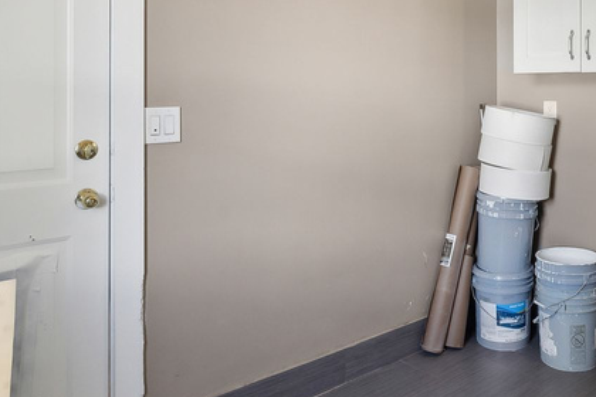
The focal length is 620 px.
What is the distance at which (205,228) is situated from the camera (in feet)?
8.17

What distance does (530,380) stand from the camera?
2.78 metres

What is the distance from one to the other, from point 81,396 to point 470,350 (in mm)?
1734

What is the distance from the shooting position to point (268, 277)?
267 cm

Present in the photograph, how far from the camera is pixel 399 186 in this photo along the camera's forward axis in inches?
119

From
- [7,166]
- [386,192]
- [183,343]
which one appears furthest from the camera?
[386,192]

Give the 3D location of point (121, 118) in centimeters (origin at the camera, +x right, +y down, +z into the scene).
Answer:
(-57, -29, 224)

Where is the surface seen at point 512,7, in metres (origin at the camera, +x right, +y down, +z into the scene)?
(1.14, -1.01, 3.07)

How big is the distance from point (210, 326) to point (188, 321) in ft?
0.32

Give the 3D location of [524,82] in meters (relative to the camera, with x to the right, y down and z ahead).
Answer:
(1.21, -0.61, 3.14)

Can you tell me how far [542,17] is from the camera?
2736mm

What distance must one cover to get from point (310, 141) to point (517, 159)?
1.03 metres

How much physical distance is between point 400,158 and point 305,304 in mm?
799

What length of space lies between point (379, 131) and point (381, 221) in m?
0.43

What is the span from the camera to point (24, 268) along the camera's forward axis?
7.13ft

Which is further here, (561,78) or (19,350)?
(561,78)

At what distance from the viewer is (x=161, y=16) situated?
2263mm

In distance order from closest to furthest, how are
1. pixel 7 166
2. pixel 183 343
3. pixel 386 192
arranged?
1. pixel 7 166
2. pixel 183 343
3. pixel 386 192

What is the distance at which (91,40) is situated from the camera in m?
2.14

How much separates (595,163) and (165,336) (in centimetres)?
202

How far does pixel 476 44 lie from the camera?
317 centimetres

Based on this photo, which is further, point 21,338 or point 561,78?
point 561,78

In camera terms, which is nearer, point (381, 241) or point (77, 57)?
point (77, 57)
